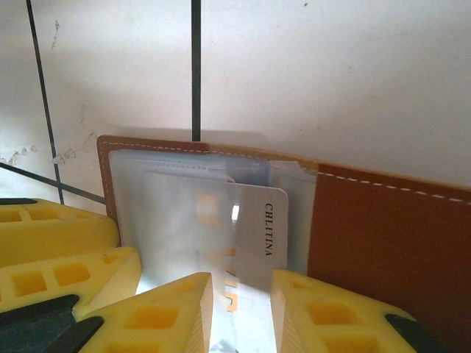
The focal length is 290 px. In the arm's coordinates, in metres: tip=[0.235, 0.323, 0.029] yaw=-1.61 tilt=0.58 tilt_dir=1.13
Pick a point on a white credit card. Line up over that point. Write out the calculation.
White credit card: at (224, 229)
Going straight down, the gripper lands at: (247, 280)
Offset right in the picture: about -0.009 m
Offset up in the picture: about 0.017 m
Picture right, in the arm's axes = (cos(yaw), sin(yaw)) = (cos(-1.61), sin(-1.61)) = (-0.039, -0.999)
Picture up, in the arm's axes = (-sin(yaw), cos(yaw)) = (0.999, -0.039)
Move = offset right * picture right + offset up * picture up = -0.009 * (-0.039, -0.999) + 0.017 * (0.999, -0.039) = (0.017, 0.008) m
Goal = tip + move = (0.235, 0.323) + (0.017, 0.008) = (0.252, 0.331) m
Length of the move = sqrt(0.017^2 + 0.008^2) = 0.019 m
Lined up before moving (within 0.02 m)? 0.019 < 0.02, so yes
